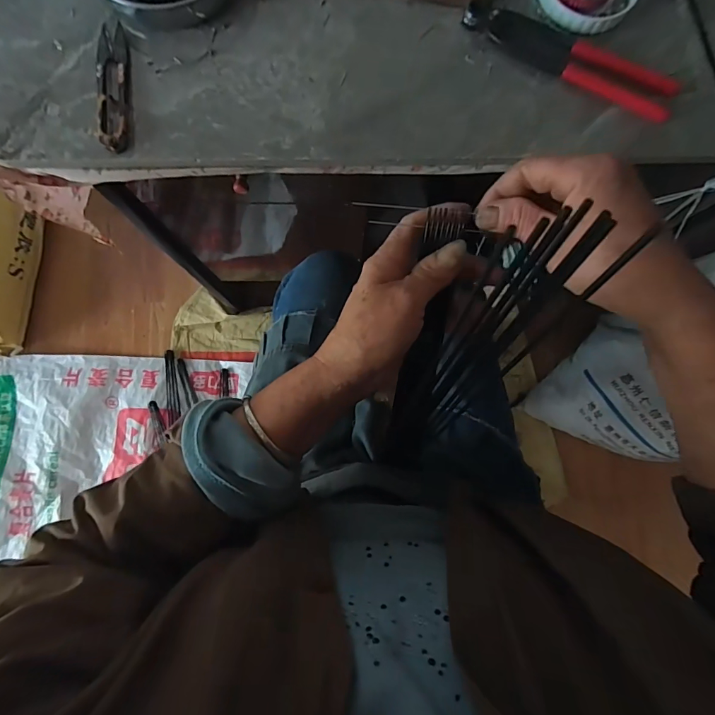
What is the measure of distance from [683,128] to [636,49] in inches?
3.55

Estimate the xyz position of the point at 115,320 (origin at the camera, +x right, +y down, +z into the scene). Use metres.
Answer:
(-0.656, -0.100, 1.113)

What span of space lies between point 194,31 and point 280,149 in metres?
0.135

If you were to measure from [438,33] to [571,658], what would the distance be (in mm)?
466

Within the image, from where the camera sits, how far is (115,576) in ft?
0.708

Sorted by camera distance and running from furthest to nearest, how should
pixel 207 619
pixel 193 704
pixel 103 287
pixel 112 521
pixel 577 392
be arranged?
1. pixel 103 287
2. pixel 577 392
3. pixel 112 521
4. pixel 207 619
5. pixel 193 704

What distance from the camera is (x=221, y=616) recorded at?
7.42 inches

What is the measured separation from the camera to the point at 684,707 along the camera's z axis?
0.462 ft

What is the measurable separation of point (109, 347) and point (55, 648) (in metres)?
1.068

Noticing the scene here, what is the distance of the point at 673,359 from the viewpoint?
0.750ft

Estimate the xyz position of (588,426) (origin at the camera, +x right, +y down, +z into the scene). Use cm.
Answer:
(56.4, 16.9, 99.2)

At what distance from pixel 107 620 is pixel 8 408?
118.6cm

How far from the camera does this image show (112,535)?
0.232m

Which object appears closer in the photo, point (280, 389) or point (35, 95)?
point (280, 389)

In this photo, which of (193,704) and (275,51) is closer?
(193,704)

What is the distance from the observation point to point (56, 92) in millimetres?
349

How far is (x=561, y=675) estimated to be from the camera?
16.3cm

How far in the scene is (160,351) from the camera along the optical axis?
1.094 meters

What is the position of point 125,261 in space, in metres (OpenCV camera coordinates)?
(-0.640, -0.266, 1.131)

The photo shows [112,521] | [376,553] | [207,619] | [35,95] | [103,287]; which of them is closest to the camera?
[207,619]

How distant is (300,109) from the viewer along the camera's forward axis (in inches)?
13.96

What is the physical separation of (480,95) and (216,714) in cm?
45.0

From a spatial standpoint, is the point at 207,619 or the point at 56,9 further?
the point at 56,9
